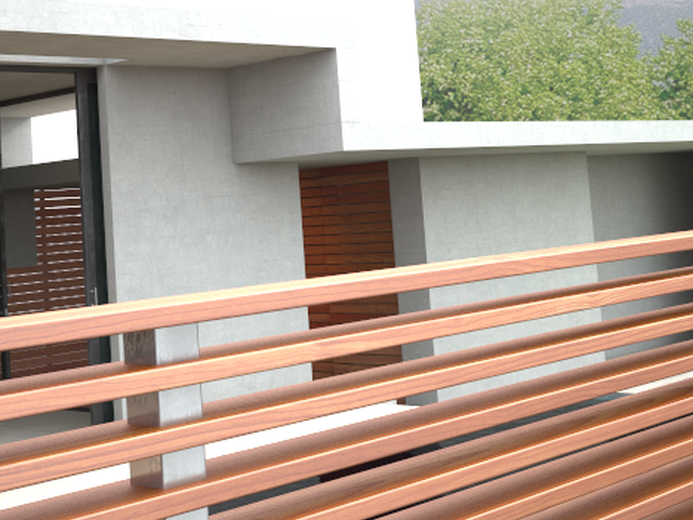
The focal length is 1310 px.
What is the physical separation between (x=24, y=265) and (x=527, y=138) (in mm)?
6721

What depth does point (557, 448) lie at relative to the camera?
2.54 meters

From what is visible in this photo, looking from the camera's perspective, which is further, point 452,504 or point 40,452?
point 452,504

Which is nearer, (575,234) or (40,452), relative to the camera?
(40,452)

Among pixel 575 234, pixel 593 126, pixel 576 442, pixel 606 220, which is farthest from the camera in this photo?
pixel 606 220

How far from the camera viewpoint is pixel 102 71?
1159 centimetres

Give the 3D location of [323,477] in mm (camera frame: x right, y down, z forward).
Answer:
(-159, 1494, 9484)

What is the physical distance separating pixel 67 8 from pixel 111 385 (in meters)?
8.14

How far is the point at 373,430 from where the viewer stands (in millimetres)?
2269

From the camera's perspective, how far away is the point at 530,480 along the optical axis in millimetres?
2609

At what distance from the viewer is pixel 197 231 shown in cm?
1230

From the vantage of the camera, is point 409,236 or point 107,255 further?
point 409,236

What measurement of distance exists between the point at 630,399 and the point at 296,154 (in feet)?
30.2

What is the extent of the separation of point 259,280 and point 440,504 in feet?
34.2

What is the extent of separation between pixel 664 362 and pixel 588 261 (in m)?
0.35

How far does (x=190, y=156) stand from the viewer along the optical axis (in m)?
12.3

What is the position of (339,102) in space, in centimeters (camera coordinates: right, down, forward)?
(-6, -139, 1156)

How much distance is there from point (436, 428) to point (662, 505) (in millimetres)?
739

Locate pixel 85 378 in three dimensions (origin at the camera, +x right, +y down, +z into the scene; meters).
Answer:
(-0.35, 0.16, 1.81)

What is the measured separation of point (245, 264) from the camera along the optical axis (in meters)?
12.7

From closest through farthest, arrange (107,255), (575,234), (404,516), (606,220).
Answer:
1. (404,516)
2. (107,255)
3. (575,234)
4. (606,220)

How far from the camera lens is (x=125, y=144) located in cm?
1172

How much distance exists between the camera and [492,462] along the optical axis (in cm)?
240
